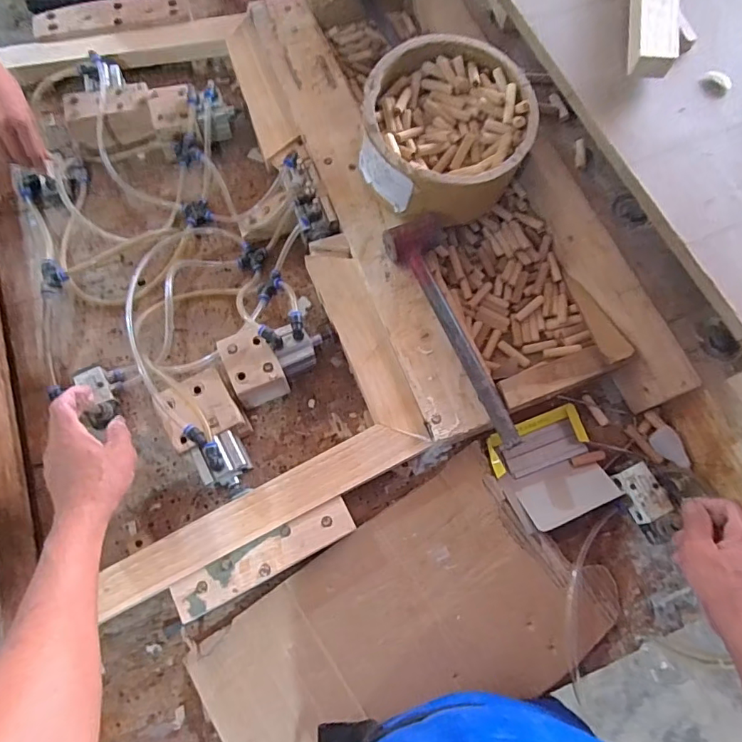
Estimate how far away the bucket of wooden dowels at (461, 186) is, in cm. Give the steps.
Edges: (448, 33), (448, 225)
True span across the line of sight ≈ 25.9 cm
Span in the image = 225 - 33 = 192 px
Focal length ≈ 490 px
Depth = focal length · true span / span in the image = 490 · 25.9 / 192 = 66.1 cm
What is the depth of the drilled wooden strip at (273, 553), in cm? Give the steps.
Edges: (176, 607), (349, 511)
True span across the line of sight ≈ 22.5 cm
Span in the image = √((349 - 176)² + (607 - 511)²) = 198 px
Depth = focal length · true span / span in the image = 490 · 22.5 / 198 = 55.7 cm
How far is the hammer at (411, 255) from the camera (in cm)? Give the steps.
Edges: (417, 219), (505, 448)
True span across the line of sight ≈ 30.2 cm
Span in the image = √((505 - 417)² + (448 - 219)²) = 245 px
Depth = focal length · true span / span in the image = 490 · 30.2 / 245 = 60.4 cm
